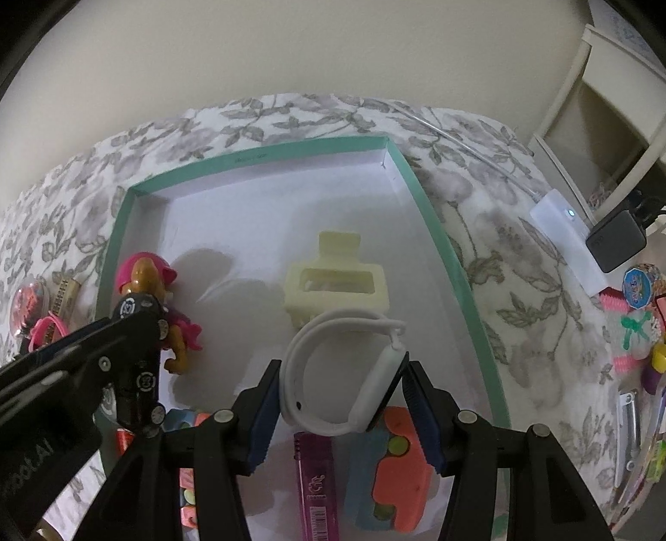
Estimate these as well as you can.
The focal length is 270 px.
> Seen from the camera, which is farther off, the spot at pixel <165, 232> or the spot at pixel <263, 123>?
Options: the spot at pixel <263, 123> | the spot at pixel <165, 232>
the spot at pixel <263, 123>
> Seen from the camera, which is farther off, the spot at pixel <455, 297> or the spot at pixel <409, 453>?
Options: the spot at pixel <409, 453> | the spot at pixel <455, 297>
the spot at pixel <455, 297>
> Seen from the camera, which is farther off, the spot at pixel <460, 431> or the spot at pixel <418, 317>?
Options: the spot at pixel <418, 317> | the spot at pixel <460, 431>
the spot at pixel <418, 317>
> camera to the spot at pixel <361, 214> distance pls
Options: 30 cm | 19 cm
19 cm
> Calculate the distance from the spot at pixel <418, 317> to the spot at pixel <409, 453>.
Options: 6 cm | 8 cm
8 cm
